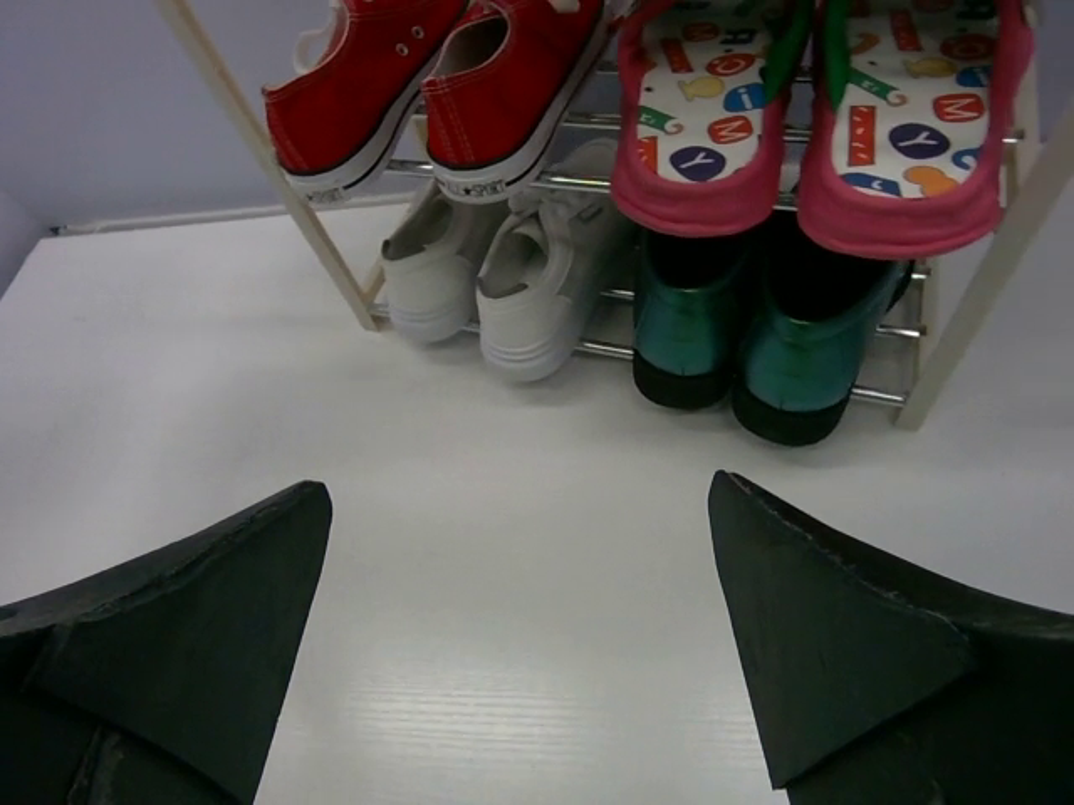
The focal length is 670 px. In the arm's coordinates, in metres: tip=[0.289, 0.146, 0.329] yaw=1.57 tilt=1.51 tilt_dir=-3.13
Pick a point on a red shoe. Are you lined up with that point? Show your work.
Red shoe: pixel (516, 59)
Where the gripper would land if lowered straight down: (637, 737)
Gap right in the image ≈ -0.015 m
Gap up in the image ≈ 0.286 m
Image right, in the arm's axes = (cos(yaw), sin(yaw)) = (cos(1.57), sin(1.57)) = (0.001, 1.000)
Image up, in the arm's axes = (-sin(yaw), cos(yaw)) = (-1.000, 0.001)
Move = gap right × image right + gap up × image up = -0.015 × (0.001, 1.000) + 0.286 × (-1.000, 0.001) = (-0.286, -0.015) m
Target = tip + move = (0.289, 0.146) + (-0.286, -0.015) = (0.003, 0.131) m
Distance to move = √((-0.286)² + (-0.015)²) = 0.286 m
Lined up (within 0.02 m)? 0.286 ≥ 0.02, so no
